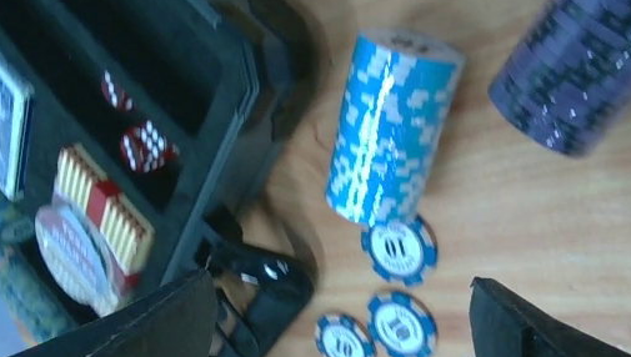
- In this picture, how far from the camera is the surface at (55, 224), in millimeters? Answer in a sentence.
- Relative to the camera, the surface at (55, 224) sits at a depth of 303 mm.
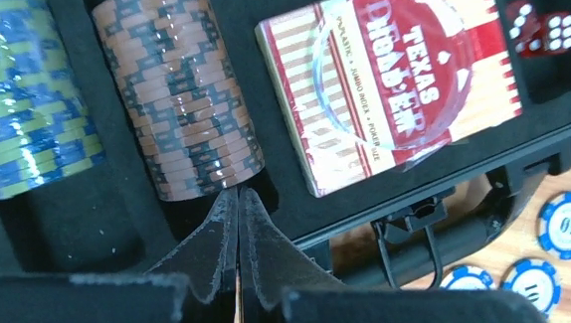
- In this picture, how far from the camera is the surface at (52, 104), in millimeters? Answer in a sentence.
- Relative to the camera, the surface at (52, 104) sits at a depth of 124 mm.
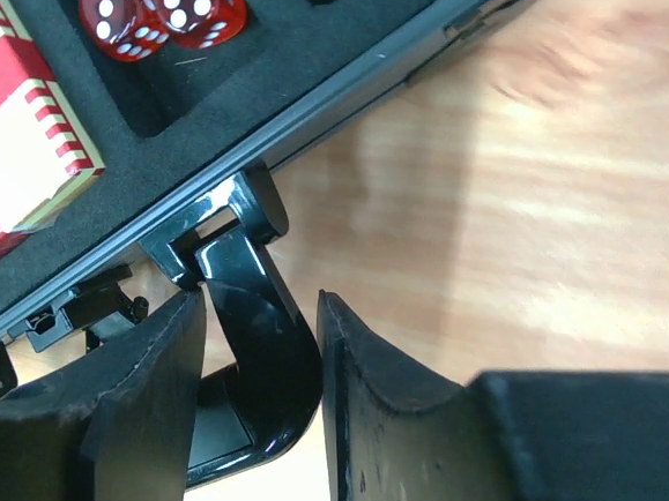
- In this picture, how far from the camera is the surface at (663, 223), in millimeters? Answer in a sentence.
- Relative to the camera, the surface at (663, 223) sits at a depth of 143 mm.
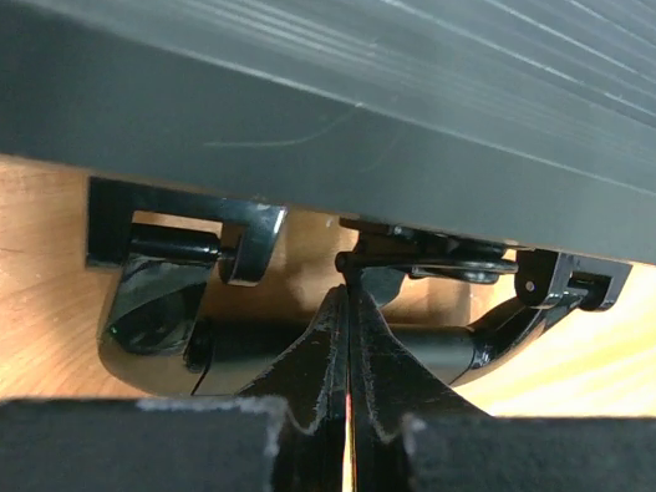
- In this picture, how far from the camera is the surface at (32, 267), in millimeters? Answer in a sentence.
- Relative to the camera, the surface at (32, 267) sits at a depth of 133 mm.
